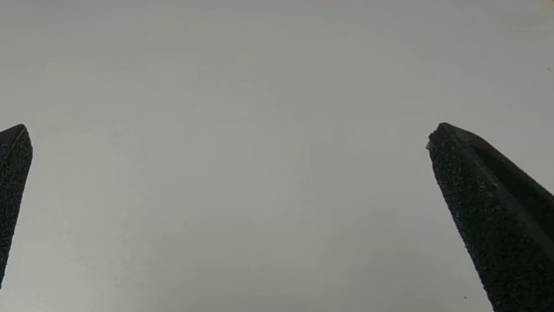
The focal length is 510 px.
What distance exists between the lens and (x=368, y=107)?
34.2cm

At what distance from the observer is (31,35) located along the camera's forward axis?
369 mm

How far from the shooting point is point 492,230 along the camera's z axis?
103 mm

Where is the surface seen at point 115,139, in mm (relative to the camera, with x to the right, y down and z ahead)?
(-97, -10, 296)

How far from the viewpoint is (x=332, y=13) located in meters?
0.428

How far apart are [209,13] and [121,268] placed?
0.813ft

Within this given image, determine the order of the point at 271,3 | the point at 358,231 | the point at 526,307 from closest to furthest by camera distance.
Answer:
1. the point at 526,307
2. the point at 358,231
3. the point at 271,3

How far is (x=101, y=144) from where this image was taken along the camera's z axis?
29.2 cm

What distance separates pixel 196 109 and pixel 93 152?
0.238 feet

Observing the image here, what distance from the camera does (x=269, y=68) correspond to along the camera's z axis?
1.192 feet

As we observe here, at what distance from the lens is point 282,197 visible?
278 millimetres

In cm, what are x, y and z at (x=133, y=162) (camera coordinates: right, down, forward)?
(-8.3, 0.4, 28.4)

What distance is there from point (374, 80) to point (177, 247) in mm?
190

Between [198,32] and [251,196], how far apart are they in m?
0.172

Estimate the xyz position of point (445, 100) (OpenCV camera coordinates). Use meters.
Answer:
(0.108, -0.036, 0.354)

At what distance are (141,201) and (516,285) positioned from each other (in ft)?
0.667

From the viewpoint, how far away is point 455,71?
38.1 cm

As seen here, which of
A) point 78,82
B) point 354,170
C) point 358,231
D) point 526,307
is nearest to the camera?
point 526,307

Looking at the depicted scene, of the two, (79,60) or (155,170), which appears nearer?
(155,170)

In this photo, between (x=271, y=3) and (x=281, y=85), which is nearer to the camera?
(x=281, y=85)

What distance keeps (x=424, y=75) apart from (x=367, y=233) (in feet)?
0.499

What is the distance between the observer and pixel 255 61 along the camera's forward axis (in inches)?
14.51
